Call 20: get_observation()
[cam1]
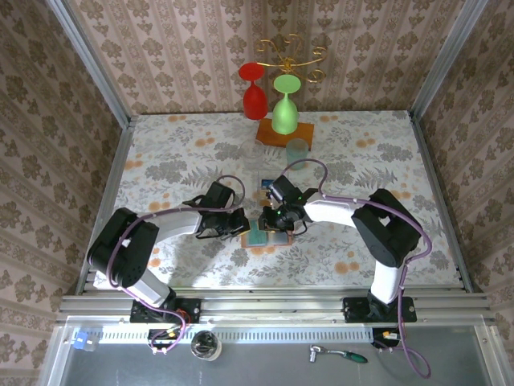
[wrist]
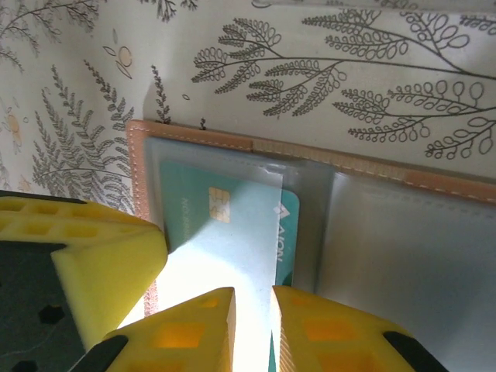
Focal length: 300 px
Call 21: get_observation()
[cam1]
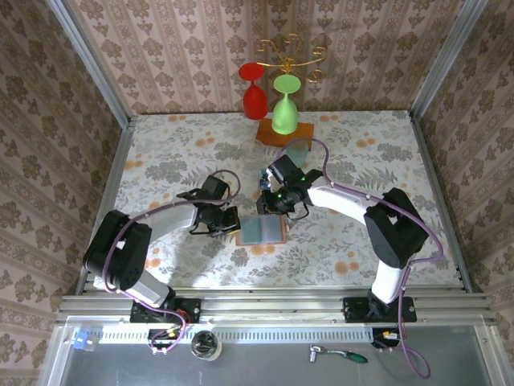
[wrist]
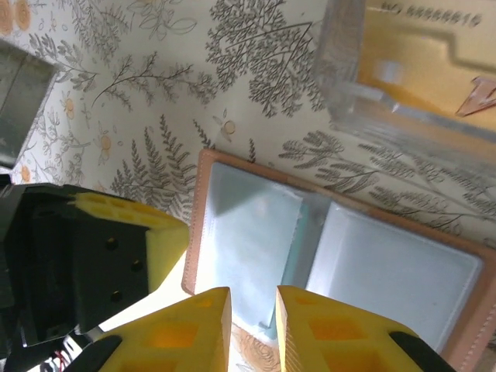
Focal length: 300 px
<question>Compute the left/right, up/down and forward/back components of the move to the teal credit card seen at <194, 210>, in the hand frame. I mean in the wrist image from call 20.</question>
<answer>2.0 centimetres to the left / 1.9 centimetres up / 2.3 centimetres forward</answer>
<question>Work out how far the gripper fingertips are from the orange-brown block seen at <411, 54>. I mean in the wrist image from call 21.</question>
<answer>~9.0 centimetres</answer>
